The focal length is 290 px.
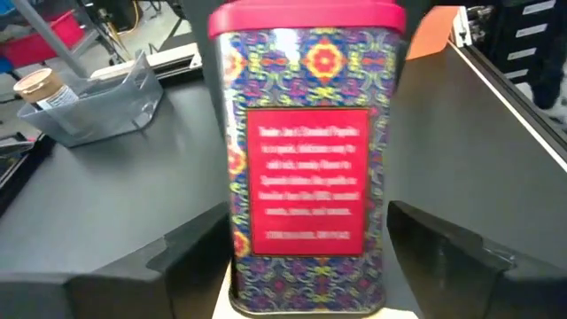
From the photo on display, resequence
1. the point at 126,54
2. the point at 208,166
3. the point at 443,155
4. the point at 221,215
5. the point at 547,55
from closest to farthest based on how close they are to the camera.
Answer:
the point at 221,215, the point at 443,155, the point at 208,166, the point at 547,55, the point at 126,54

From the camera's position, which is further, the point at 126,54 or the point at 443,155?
the point at 126,54

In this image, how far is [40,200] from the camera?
42.8cm

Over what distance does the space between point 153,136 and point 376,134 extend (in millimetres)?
460

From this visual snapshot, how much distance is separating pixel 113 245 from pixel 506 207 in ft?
1.334

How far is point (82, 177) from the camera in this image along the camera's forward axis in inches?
17.23

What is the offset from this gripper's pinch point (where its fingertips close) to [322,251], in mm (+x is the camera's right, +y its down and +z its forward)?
(-1, 4, -36)

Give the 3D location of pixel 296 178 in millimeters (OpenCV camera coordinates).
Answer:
(3, 4, 71)

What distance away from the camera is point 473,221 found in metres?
0.248

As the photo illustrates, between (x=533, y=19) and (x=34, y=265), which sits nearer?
(x=34, y=265)

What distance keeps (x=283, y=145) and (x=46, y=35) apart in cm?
306.5

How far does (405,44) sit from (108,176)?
449 millimetres

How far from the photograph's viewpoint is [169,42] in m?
3.065

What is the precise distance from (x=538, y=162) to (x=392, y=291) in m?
0.189

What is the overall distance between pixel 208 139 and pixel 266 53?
37.1 centimetres

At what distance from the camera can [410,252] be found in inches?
3.50

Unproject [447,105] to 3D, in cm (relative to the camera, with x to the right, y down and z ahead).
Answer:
(19.6, -6.8, 34.6)

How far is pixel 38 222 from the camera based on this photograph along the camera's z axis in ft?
1.295

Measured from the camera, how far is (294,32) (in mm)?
65

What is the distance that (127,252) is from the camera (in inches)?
12.64

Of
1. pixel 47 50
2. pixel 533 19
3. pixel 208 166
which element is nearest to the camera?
pixel 208 166

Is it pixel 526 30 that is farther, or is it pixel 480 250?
pixel 526 30

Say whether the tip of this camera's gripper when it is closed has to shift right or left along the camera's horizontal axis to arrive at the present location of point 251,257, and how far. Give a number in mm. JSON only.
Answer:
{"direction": "left", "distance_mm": 19}

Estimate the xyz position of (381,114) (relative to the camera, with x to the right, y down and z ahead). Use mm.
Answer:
(23, -11, 69)

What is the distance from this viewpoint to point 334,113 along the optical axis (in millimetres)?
68

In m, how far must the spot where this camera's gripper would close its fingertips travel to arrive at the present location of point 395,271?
0.168

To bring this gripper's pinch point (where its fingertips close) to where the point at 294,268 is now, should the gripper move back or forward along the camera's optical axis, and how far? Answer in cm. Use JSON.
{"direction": "back", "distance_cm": 3.5}
